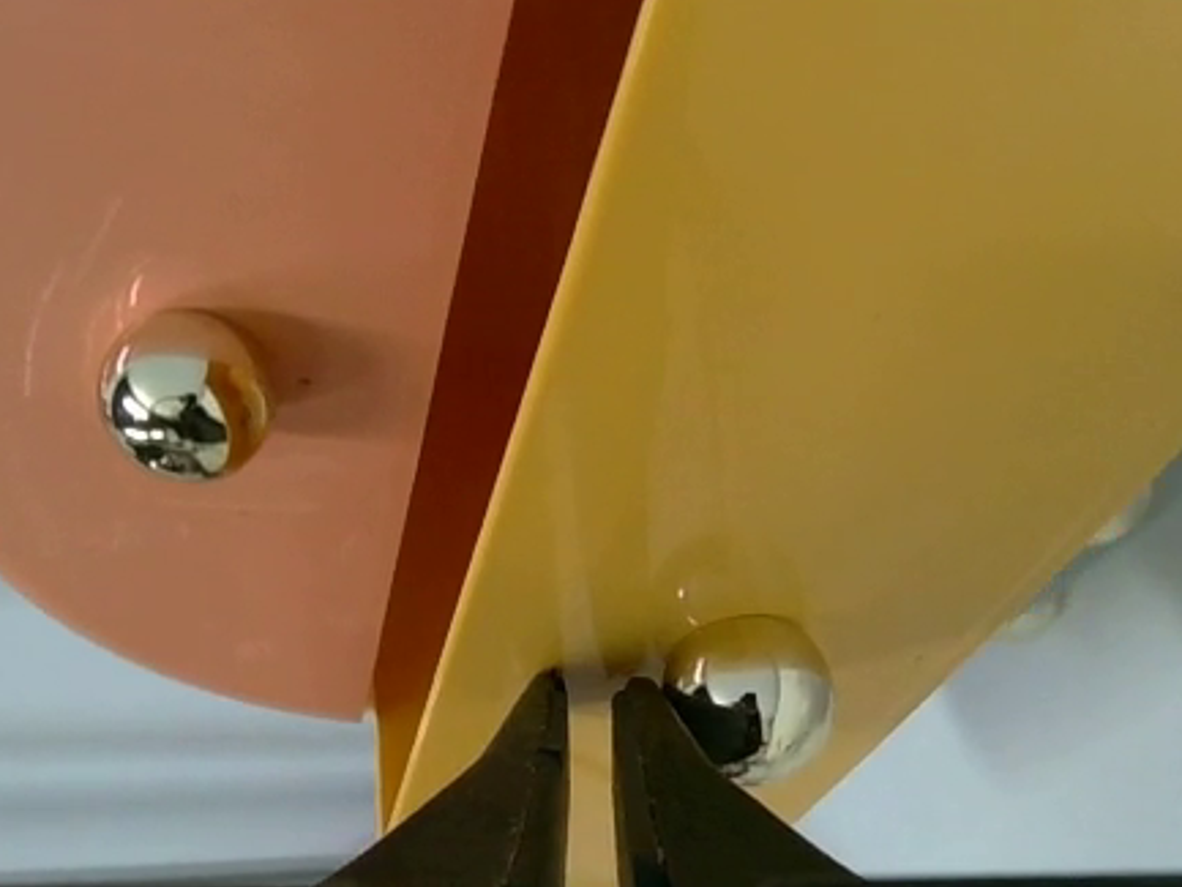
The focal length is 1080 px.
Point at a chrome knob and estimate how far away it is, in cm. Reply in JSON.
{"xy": [184, 383], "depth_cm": 13.9}
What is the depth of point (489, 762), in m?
0.108
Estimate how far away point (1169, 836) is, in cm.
24.1
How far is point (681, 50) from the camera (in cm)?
8.8
